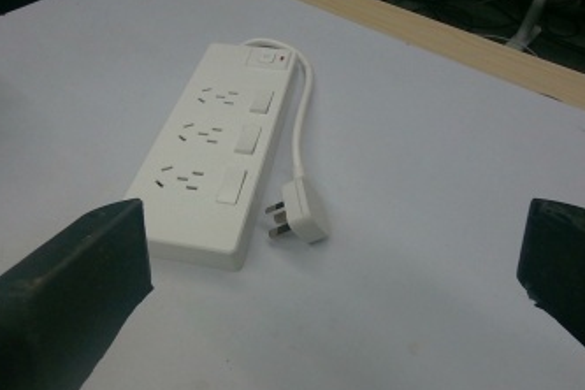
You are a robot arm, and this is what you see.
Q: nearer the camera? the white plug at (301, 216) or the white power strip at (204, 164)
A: white plug
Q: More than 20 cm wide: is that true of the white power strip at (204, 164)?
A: no
